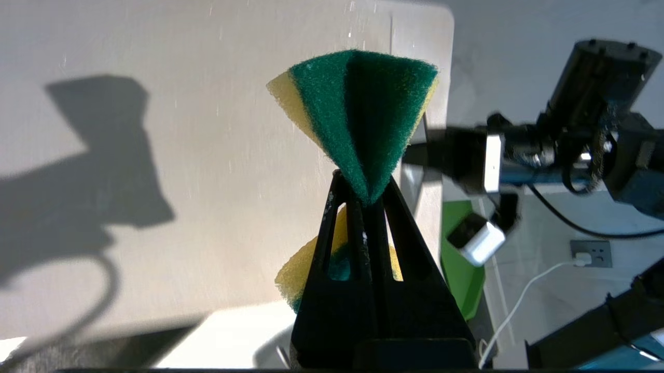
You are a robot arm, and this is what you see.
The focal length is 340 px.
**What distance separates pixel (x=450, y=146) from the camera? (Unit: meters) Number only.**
0.307

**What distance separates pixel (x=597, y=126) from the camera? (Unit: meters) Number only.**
0.271

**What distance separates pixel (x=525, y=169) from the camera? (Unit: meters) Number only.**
0.285

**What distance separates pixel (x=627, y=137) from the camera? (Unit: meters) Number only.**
0.270

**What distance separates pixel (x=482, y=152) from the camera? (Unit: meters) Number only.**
0.271

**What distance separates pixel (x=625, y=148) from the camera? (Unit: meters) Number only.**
0.272

